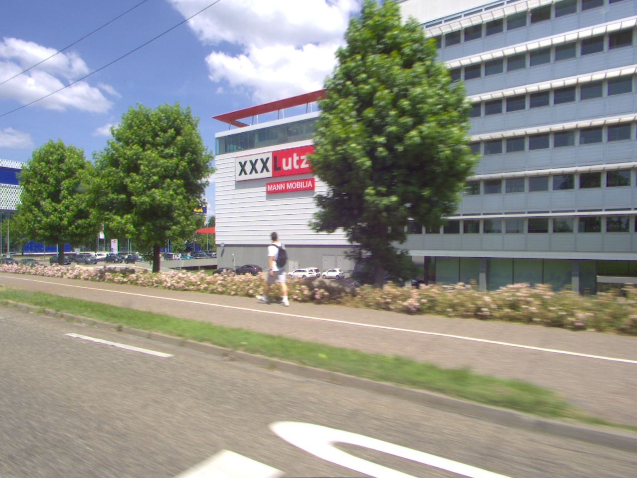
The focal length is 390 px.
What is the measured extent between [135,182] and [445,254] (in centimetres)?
2891

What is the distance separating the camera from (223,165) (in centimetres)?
7771

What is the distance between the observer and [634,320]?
6.06m

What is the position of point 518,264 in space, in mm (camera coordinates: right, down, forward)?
(18225, 2259, 35325)

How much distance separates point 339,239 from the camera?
63.0m

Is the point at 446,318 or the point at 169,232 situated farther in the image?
the point at 169,232

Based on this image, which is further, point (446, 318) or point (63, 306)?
point (63, 306)

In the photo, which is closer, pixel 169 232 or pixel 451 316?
pixel 451 316

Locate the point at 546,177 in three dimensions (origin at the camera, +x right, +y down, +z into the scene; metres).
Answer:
(19.68, -5.10, 33.66)

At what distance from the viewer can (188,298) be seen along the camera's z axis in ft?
36.7

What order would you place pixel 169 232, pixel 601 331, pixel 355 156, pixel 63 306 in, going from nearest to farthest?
pixel 601 331 < pixel 355 156 < pixel 63 306 < pixel 169 232

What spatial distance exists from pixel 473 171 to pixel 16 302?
12.4m

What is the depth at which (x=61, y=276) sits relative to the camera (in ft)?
69.4

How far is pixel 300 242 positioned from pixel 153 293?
179ft

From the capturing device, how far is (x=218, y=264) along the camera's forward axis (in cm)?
7871

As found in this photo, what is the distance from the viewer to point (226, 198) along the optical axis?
253ft

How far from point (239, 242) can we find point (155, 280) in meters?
60.9

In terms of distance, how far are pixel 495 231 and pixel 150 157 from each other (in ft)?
97.1

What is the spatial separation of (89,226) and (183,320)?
21.8m

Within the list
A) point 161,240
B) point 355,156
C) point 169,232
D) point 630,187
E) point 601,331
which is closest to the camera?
point 601,331

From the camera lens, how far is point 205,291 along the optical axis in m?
13.1

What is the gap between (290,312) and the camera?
8669 mm

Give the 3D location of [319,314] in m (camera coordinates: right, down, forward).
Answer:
(0.03, 1.56, 8.38)
